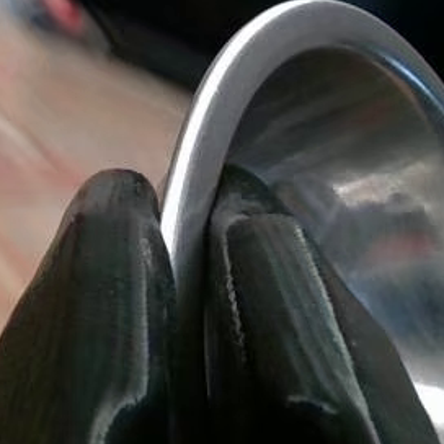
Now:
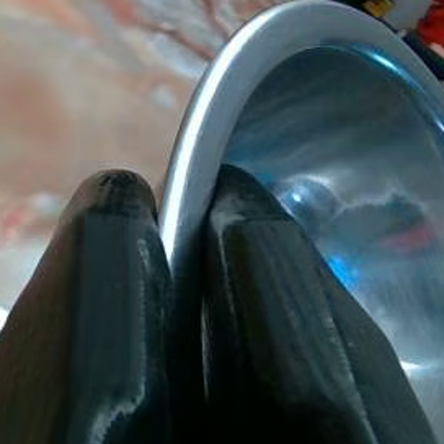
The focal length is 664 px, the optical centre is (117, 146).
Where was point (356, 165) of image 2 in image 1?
moved
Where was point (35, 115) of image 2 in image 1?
hidden
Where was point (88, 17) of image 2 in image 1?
hidden
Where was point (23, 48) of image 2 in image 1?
hidden
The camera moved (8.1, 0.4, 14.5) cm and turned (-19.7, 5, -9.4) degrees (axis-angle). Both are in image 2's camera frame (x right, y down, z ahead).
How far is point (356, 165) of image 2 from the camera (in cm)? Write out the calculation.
Same point in image 1: it moved, so can't triangulate
Depth ≈ 16.3 cm
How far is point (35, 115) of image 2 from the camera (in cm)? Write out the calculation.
Same point in image 1: hidden, so can't triangulate
Depth ≈ 31.9 cm
